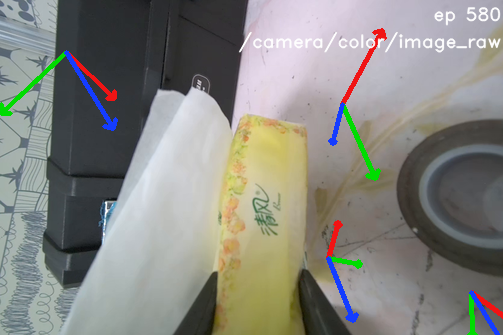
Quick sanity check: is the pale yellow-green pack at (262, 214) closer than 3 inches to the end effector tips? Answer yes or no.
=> yes
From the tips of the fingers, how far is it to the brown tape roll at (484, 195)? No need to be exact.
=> 4 inches
